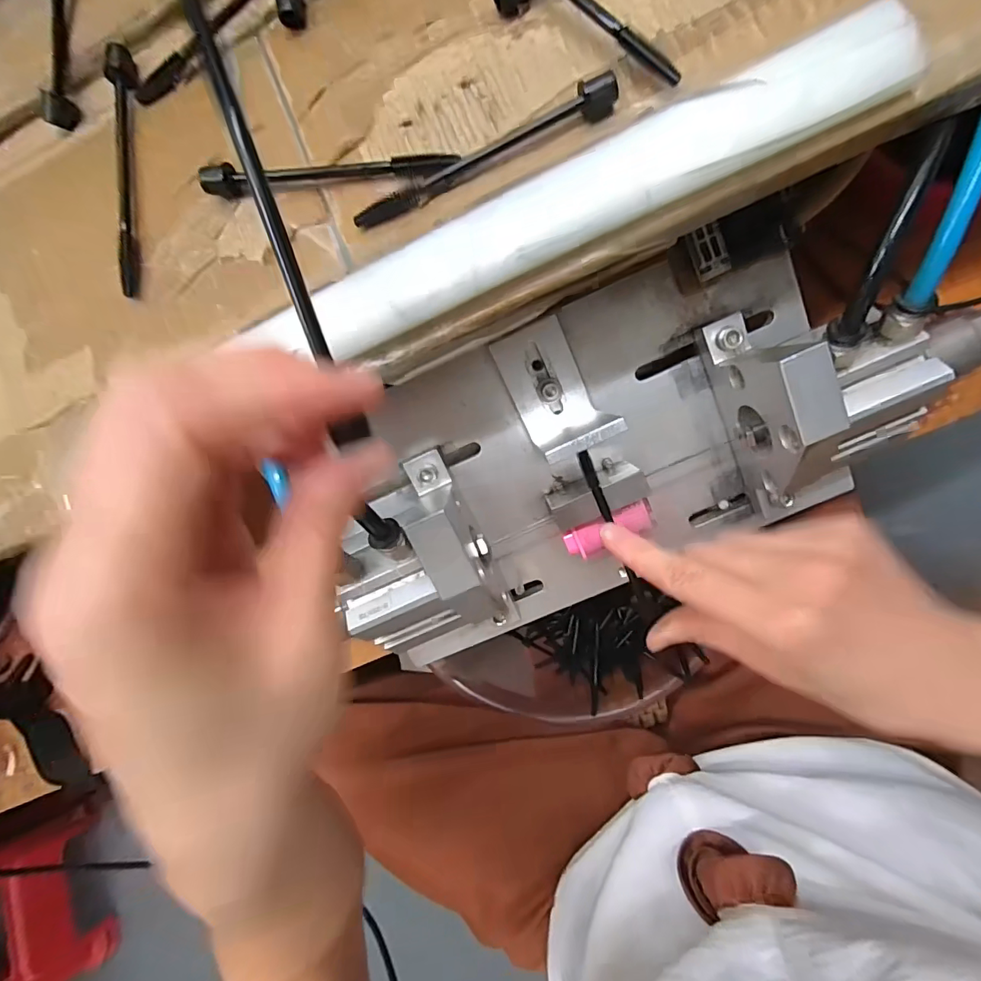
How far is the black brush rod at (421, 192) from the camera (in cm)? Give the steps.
Edge pixels: (354, 219), (619, 86)
True span ≈ 10.5 cm
Span in the image = sqrt((619 - 354)^2 + (219 - 86)^2) = 297 px
Focal length ≈ 480 px
Distance from the camera = focal length * true span / span in the image = 480 * 10.5 / 297 = 17.0 cm
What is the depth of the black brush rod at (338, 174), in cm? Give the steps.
Edge pixels: (198, 171), (458, 161)
True span ≈ 9.8 cm
Span in the image = sqrt((458 - 198)^2 + (171 - 161)^2) = 260 px
Distance from the camera = focal length * true span / span in the image = 480 * 9.8 / 260 = 18.1 cm
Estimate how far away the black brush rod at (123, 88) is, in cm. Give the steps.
Edge pixels: (118, 42), (138, 299)
True span ≈ 10.5 cm
Span in the image = sqrt((138 - 118)^2 + (299 - 42)^2) = 258 px
Distance from the camera = focal length * true span / span in the image = 480 * 10.5 / 258 = 19.5 cm
